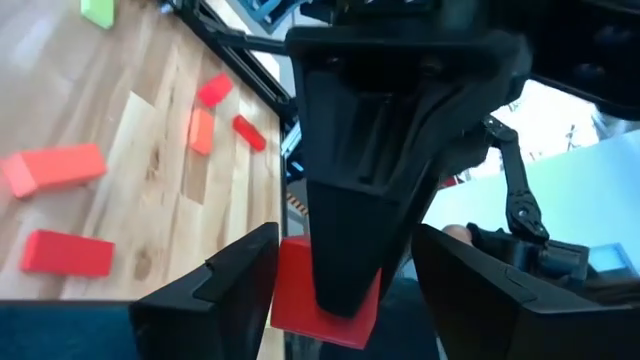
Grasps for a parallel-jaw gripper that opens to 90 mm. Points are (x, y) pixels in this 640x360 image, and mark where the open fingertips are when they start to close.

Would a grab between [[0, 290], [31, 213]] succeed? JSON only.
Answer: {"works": false, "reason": "slips"}

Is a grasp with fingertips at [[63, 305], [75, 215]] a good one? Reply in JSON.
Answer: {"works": true}

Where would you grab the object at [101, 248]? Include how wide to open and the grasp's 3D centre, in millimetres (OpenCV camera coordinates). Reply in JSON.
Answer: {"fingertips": [[60, 288], [74, 227]], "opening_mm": 53, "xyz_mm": [-217, 63, 273]}

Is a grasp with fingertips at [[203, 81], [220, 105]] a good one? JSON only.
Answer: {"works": true}

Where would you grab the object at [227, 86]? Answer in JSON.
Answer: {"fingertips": [[203, 78], [223, 103]]}

